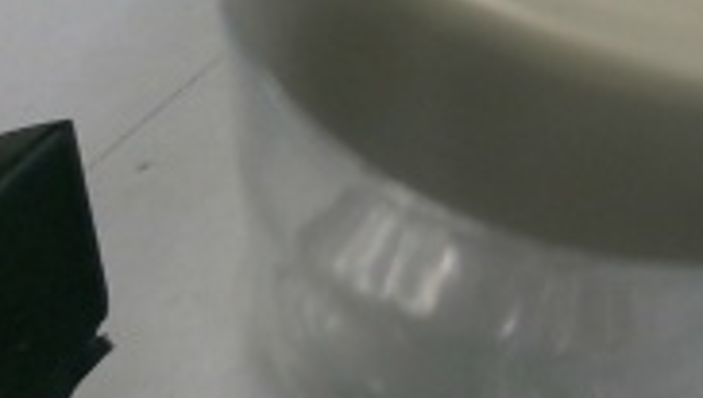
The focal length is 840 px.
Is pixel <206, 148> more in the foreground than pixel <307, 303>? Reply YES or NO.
NO.
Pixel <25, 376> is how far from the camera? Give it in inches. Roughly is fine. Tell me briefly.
3 in, roughly.
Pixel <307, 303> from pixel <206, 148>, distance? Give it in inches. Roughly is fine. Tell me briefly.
2 in
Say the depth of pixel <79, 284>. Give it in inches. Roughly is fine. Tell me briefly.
Around 3 in.
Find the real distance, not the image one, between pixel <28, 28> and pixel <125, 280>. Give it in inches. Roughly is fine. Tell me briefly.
About 3 in.
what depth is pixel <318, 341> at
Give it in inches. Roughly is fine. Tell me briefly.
Estimated at 6 in.
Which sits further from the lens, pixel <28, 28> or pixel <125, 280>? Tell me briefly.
My answer is pixel <28, 28>.
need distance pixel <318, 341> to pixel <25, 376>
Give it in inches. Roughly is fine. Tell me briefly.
Looks like 3 in.
